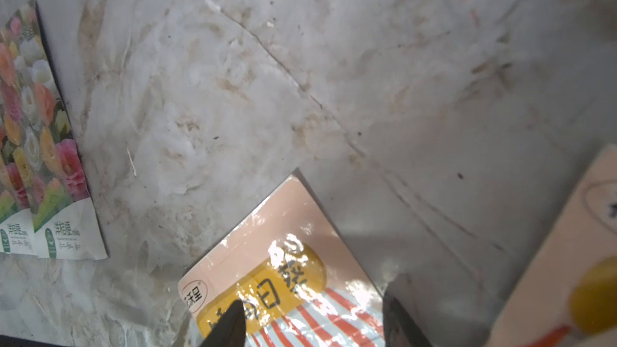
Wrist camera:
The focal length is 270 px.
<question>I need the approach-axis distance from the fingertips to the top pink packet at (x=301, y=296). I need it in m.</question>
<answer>Still 0.016 metres.</answer>
